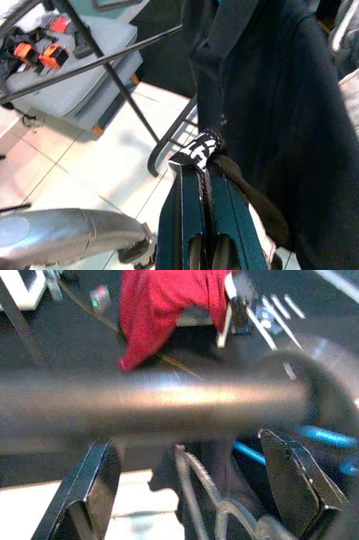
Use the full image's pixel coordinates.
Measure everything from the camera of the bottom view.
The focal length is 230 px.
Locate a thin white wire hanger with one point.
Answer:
[206, 481]

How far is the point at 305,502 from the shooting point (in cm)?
7.2

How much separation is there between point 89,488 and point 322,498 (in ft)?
0.226

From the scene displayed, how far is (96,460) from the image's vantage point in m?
0.078

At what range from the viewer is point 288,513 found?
8.0 cm

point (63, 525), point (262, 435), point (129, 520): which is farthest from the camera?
point (129, 520)

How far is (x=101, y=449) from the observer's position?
84mm

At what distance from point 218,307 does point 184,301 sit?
0.497ft

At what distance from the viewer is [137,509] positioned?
2.697 ft

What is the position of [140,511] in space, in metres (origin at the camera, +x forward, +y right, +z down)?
(0.820, -0.148, 0.376)

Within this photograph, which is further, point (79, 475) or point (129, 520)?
point (129, 520)

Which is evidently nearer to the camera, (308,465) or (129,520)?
(308,465)

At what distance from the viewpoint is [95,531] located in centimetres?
7.4

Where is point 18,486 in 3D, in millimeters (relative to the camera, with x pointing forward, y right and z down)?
(835, -596, 293)

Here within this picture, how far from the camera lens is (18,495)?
2.684 ft

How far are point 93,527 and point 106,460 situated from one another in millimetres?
21

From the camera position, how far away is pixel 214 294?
96.1cm

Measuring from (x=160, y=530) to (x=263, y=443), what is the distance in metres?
0.812
